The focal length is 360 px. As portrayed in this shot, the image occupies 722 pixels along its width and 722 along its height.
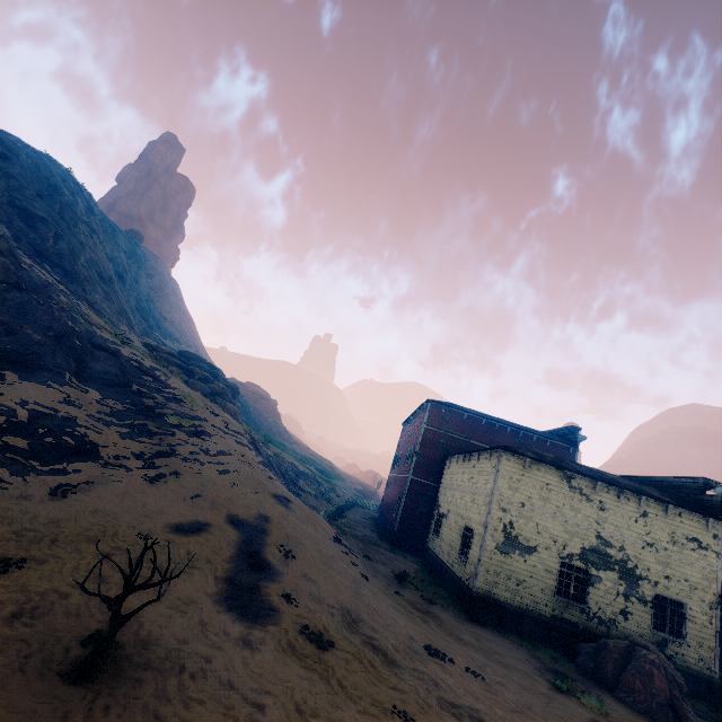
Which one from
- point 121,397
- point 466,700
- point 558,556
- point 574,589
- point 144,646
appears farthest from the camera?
point 574,589

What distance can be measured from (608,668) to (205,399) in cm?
2401

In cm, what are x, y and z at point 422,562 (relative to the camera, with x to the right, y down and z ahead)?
(398, 1305, 2339)

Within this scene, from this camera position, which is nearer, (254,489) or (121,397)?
(254,489)

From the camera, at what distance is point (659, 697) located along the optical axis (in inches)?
443

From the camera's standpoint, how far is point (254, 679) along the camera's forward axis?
6496mm

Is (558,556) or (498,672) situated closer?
(498,672)

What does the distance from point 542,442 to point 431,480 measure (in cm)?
929

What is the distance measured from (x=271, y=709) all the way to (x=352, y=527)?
23797 mm

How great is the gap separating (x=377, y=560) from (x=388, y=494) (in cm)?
1712

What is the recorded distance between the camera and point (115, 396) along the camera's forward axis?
1770 centimetres

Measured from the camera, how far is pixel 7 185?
27984 millimetres

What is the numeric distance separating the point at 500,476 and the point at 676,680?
8.17m

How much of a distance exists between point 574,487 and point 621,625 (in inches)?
214

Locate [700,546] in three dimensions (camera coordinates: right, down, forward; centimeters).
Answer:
(1484, 812, 1580)

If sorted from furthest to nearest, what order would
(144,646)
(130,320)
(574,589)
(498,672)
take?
(130,320), (574,589), (498,672), (144,646)

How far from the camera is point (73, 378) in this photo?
1689cm

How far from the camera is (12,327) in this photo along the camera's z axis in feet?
54.5

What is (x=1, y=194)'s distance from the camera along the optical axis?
88.2 feet

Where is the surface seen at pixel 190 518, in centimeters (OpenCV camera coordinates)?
(-571, 526, 1207)

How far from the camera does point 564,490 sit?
1638 cm

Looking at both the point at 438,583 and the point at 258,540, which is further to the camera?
the point at 438,583

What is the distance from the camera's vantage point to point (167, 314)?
67250mm
